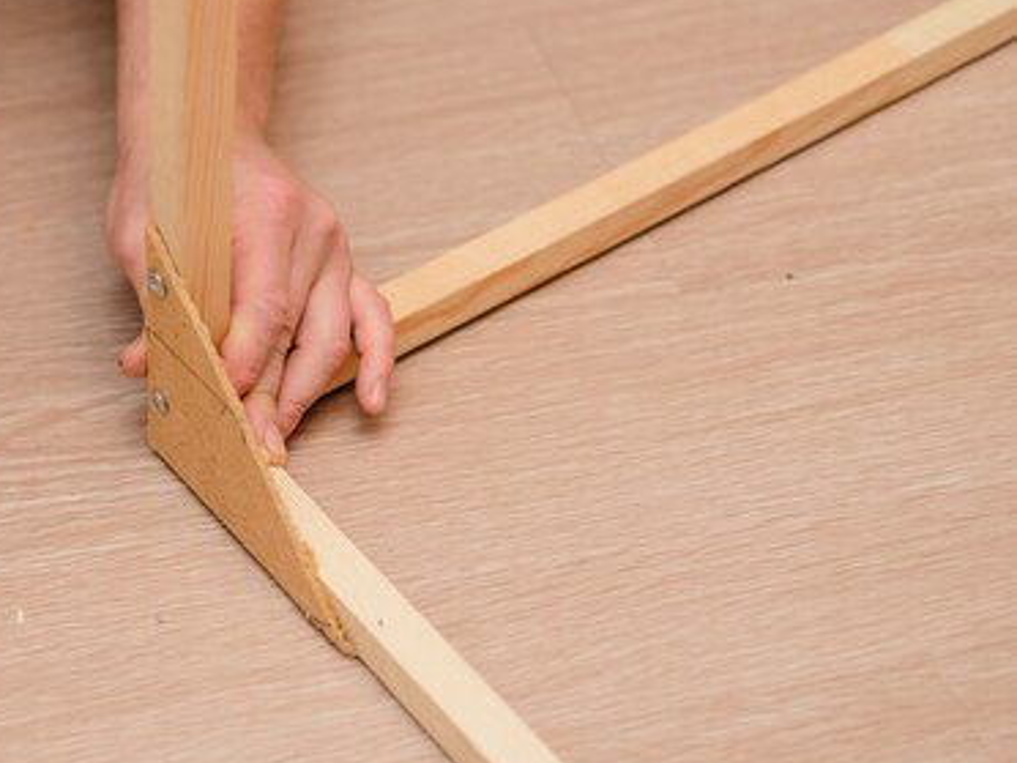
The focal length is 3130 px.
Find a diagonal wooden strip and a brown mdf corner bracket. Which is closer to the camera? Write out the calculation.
Diagonal wooden strip: at (695, 168), depth ≈ 127.1 cm
Brown mdf corner bracket: at (220, 441), depth ≈ 114.1 cm
Comparison: 114.1 < 127.1
Closer: brown mdf corner bracket
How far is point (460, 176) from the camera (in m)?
1.304
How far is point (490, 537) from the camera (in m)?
1.168
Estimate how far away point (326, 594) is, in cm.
112.6
